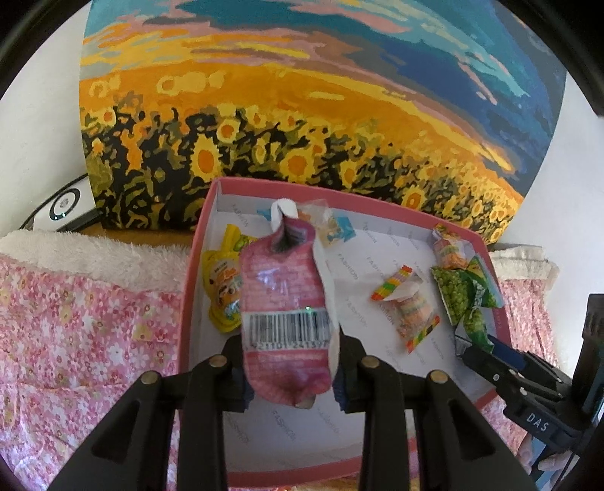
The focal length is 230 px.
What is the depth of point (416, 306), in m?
0.144
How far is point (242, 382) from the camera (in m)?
0.066
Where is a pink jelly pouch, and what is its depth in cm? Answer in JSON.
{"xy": [290, 336], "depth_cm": 6.5}
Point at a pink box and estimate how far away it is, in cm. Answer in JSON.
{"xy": [275, 445], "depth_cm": 9.8}
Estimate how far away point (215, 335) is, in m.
0.120
